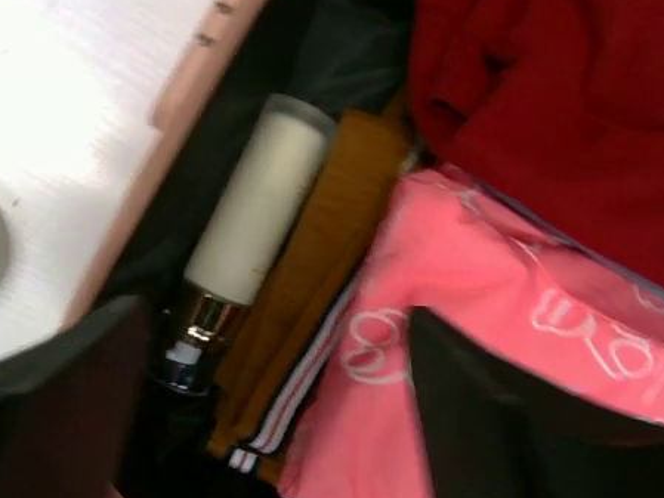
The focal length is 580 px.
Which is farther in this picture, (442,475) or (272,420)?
(272,420)

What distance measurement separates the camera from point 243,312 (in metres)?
0.314

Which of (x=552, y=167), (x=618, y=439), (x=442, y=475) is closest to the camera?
(x=618, y=439)

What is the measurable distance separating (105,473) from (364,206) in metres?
0.211

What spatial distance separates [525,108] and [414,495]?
19.2 centimetres

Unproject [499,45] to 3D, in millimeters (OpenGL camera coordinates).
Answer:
(86, 106, -305)

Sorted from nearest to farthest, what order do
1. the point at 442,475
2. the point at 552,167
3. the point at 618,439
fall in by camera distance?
the point at 618,439 → the point at 442,475 → the point at 552,167

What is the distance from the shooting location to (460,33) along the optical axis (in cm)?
31.2

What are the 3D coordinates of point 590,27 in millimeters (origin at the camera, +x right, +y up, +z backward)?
(134, 115, -308)

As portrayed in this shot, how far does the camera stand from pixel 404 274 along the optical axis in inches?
11.16

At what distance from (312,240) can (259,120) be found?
0.232 feet

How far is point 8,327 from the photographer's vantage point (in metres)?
0.312

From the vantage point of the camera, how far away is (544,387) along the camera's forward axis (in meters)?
0.093

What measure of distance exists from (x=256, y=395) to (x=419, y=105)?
167 millimetres

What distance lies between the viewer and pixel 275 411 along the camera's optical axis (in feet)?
0.947

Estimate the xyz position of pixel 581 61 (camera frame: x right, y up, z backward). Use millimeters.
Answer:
(132, 99, -313)

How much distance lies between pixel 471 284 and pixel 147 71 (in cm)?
20.8

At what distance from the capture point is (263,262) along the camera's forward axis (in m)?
0.313

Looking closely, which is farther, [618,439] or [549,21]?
[549,21]

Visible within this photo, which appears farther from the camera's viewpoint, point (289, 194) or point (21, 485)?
point (289, 194)

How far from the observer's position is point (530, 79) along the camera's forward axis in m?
0.291

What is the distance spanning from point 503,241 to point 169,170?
165 millimetres

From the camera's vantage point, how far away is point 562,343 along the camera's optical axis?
294mm
